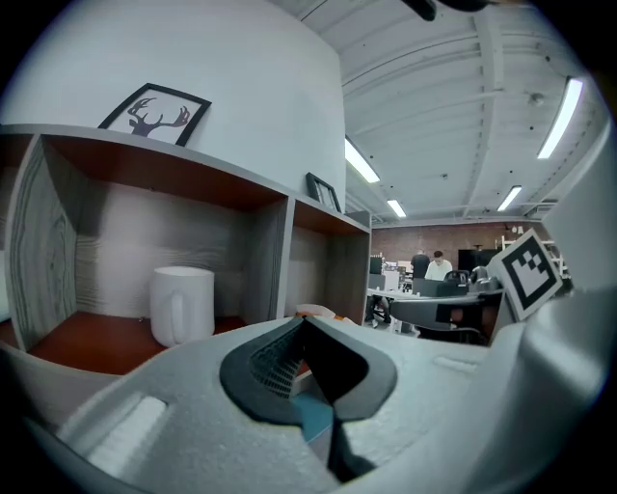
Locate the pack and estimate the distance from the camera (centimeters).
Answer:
(314, 311), 26.3 centimeters

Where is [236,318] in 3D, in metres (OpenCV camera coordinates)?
(-0.124, 0.136, 0.235)

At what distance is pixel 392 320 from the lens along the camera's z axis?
1.88 metres

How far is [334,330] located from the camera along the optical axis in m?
0.09

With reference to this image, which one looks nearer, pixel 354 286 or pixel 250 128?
pixel 250 128

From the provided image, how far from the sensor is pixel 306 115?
38.5cm

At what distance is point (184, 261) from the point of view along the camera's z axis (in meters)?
0.19

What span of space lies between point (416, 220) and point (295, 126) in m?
4.64

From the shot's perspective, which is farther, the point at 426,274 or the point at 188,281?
the point at 426,274

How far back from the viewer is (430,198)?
2.83 metres

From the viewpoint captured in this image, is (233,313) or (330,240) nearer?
(233,313)

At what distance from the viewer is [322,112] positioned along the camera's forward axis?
1.462ft

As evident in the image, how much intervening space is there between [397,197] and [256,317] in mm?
4008

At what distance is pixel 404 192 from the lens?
9.488 ft

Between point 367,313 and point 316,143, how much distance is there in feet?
9.61

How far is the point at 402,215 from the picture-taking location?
10.939 feet

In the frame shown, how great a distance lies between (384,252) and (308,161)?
184.63 inches

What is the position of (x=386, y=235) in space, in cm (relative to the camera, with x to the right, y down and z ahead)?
(260.8, -27.0, 432.9)
